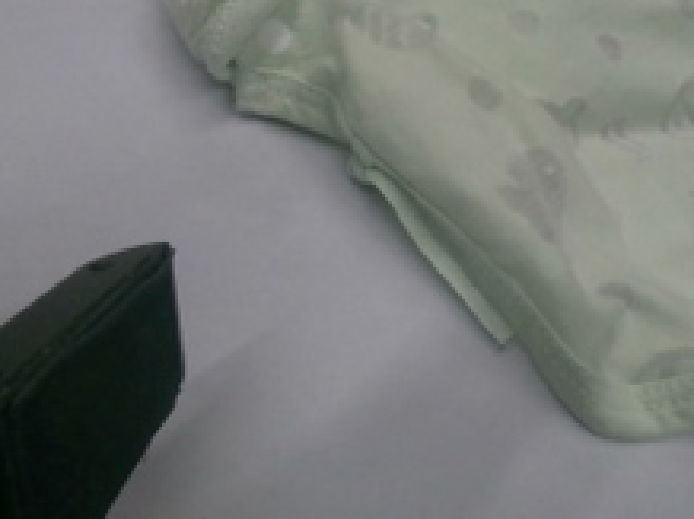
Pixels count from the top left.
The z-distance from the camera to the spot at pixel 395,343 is 12.8 centimetres.
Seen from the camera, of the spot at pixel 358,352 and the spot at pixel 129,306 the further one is the spot at pixel 358,352.
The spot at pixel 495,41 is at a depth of 16.4 centimetres.
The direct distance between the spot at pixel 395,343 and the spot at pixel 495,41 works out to 9.1 centimetres.
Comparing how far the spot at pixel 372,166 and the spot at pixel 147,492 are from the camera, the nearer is the spot at pixel 147,492.
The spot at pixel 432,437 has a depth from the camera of 11.7 centimetres.
